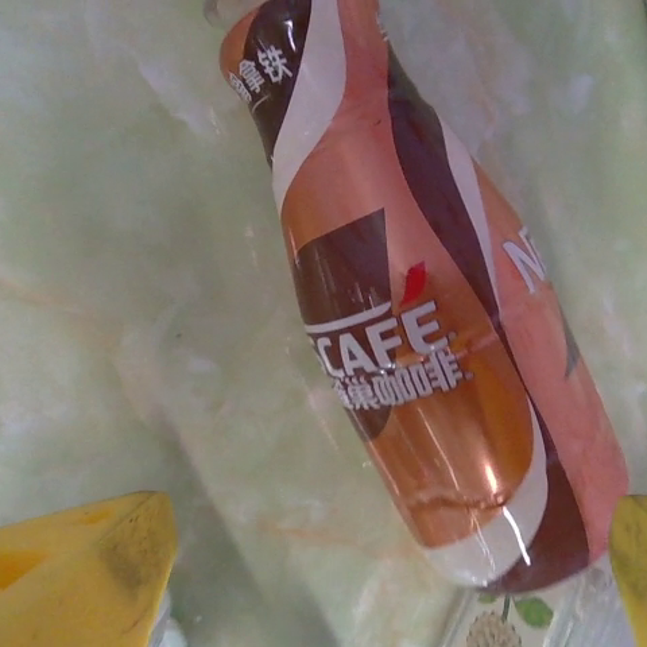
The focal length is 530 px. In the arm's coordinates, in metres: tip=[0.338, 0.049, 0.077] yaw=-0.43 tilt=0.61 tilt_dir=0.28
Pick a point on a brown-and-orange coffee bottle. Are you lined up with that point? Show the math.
Brown-and-orange coffee bottle: pixel (411, 337)
Spot straight below the gripper: (290, 402)
Gap right in the picture ≈ 0.009 m
Gap up in the picture ≈ 0.025 m
Picture right, in the arm's axes = (cos(yaw), sin(yaw)) = (cos(-0.43), sin(-0.43)) = (0.909, -0.417)
Picture up, in the arm's axes = (-sin(yaw), cos(yaw)) = (0.417, 0.909)
Move = gap right × picture right + gap up × picture up = 0.009 × (0.909, -0.417) + 0.025 × (0.417, 0.909) = (0.019, 0.019) m
Target = tip + move = (0.338, 0.049) + (0.019, 0.019) = (0.357, 0.068) m
Distance to move = √(0.019² + 0.019²) = 0.027 m
Lined up (within 0.02 m)? 0.027 ≥ 0.02, so no
